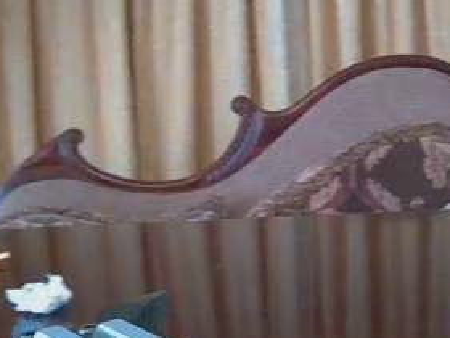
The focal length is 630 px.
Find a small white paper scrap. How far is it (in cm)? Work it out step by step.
Location: (45, 295)
Edge pixels: (14, 306), (67, 287)
Apparent span = sqrt((67 - 14)**2 + (306 - 287)**2) = 56 px
Real span ~ 4.4 cm
Distance from the camera = focal length * real span / apparent span = 630 * 4.4 / 56 = 49.5 cm
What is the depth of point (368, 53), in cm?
255.0
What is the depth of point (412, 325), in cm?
45.9
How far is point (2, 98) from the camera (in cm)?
255.5
